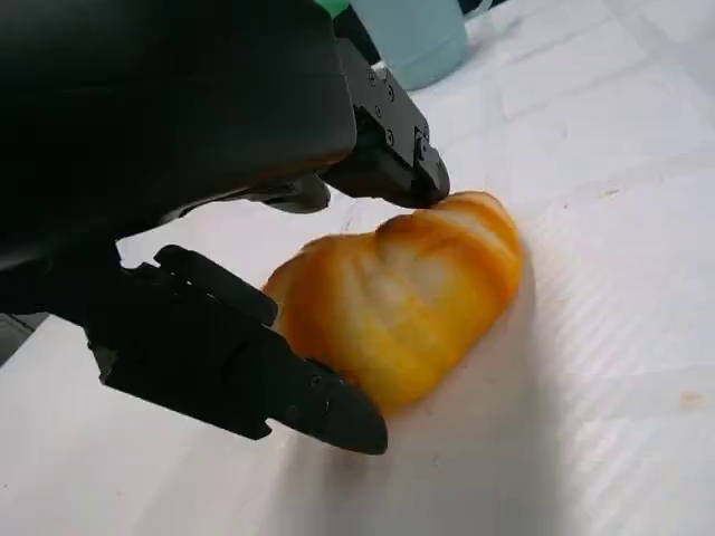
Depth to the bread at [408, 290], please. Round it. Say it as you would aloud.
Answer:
Fourteen centimetres.
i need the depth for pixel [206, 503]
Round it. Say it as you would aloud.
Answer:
Seventeen centimetres.
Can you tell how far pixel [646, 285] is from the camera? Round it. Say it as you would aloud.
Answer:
Fourteen centimetres.
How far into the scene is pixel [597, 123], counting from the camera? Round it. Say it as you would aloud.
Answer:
Twenty-two centimetres.
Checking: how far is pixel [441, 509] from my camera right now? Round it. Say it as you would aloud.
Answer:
Twelve centimetres.
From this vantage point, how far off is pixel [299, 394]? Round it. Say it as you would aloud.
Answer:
Twelve centimetres.
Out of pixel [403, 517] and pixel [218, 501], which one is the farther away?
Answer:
Pixel [218, 501].
